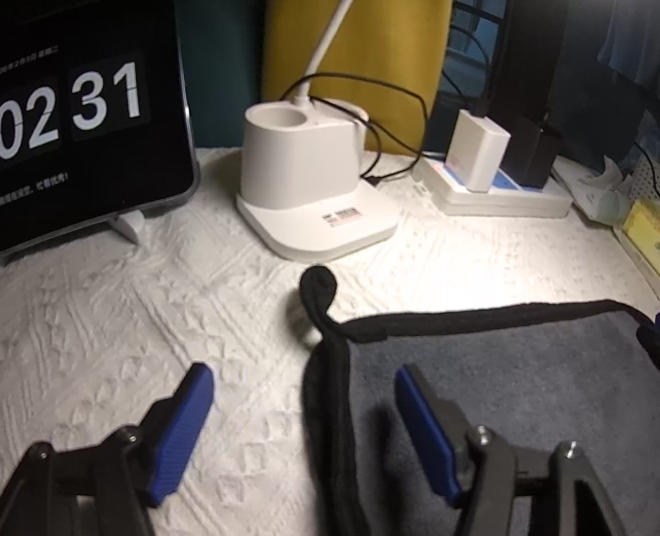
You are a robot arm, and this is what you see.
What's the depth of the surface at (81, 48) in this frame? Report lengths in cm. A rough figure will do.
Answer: Around 14cm.
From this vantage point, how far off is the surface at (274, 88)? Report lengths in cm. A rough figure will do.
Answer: Around 24cm.
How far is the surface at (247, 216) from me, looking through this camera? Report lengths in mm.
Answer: Around 217mm.
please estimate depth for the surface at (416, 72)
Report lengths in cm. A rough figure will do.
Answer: Around 23cm.
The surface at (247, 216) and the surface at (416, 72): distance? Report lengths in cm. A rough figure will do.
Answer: Around 18cm.
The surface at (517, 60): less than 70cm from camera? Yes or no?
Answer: Yes.
